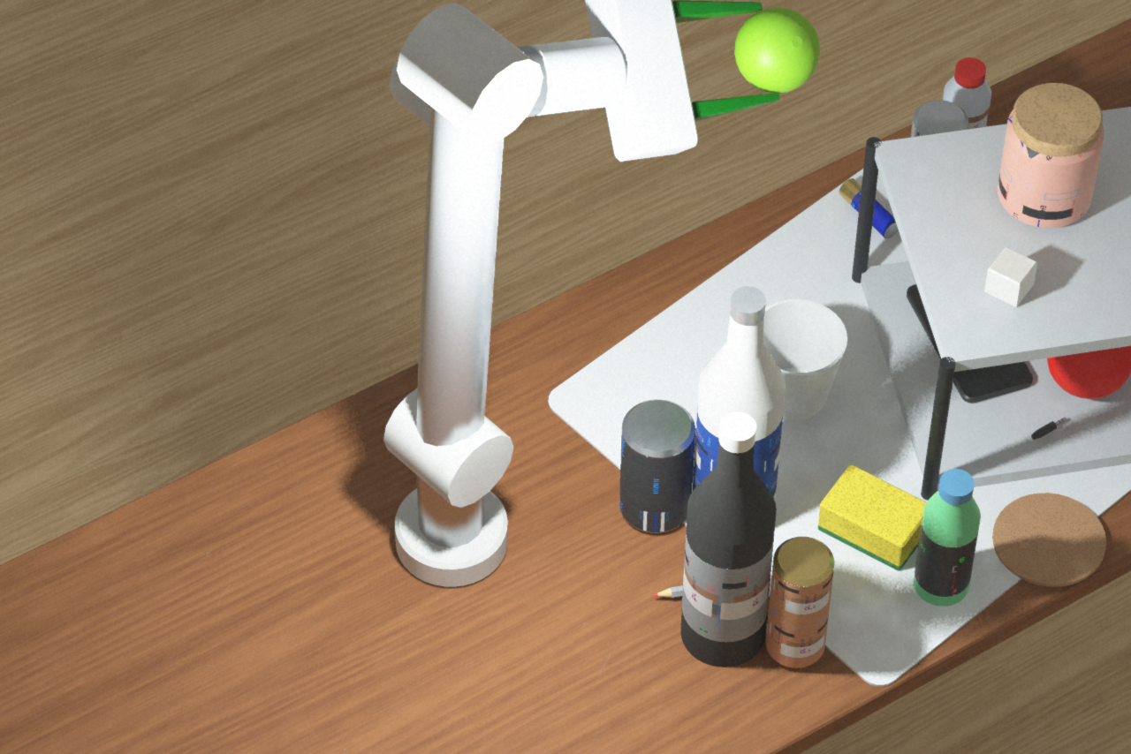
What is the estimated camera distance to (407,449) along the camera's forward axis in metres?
3.058

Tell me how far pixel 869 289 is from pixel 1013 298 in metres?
0.276

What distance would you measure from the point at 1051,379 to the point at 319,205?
4.616ft

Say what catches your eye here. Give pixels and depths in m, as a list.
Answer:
- coaster [1049,539]: 3.193 m
- plug [1046,429]: 3.249 m

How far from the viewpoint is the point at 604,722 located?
307.5 centimetres

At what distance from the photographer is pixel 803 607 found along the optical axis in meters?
3.030

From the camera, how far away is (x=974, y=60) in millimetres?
3428

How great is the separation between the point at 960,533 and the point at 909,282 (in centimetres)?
38.0

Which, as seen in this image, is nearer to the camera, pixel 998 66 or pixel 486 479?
pixel 486 479

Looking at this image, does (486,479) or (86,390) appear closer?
(486,479)

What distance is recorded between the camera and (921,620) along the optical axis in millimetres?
3141

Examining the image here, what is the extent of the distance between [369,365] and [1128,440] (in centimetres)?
129.1

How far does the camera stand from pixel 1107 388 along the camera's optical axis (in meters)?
3.244

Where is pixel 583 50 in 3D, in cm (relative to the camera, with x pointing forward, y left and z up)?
(296.2, -1.5, 27.6)

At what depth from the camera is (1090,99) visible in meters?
3.125

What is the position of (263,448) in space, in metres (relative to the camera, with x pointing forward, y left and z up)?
(3.262, 0.281, -0.066)

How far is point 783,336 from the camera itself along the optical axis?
10.788ft
